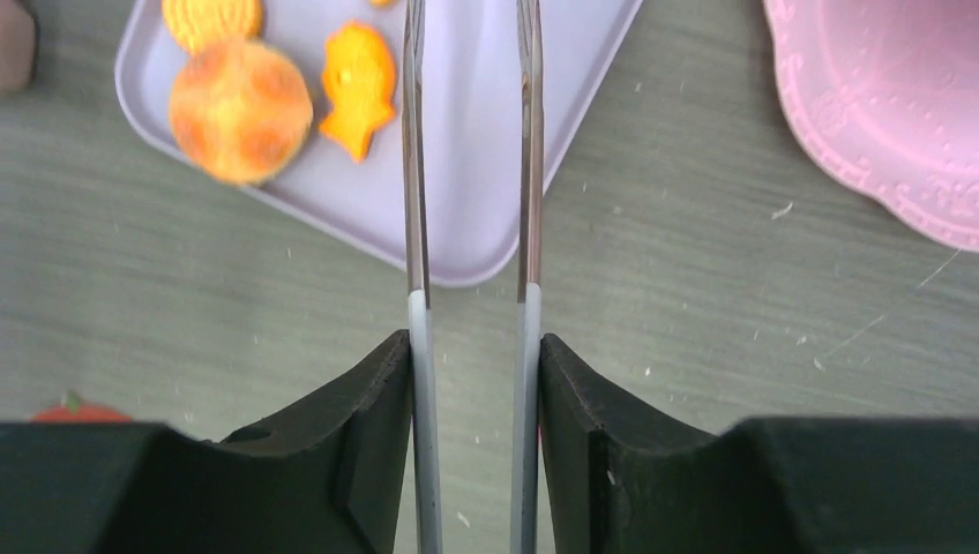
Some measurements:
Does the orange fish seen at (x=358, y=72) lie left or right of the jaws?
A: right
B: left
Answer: B
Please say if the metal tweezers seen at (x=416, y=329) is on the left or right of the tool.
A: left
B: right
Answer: A
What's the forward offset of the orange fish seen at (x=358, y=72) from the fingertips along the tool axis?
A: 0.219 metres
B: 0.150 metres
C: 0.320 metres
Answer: B
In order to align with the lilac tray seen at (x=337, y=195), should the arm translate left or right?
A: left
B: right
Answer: A
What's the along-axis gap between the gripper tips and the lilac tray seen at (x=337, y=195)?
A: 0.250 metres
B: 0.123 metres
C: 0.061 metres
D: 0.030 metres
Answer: B
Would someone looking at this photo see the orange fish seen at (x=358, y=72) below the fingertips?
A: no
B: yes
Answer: A
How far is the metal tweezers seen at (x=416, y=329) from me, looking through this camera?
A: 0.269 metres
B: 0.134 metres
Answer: B
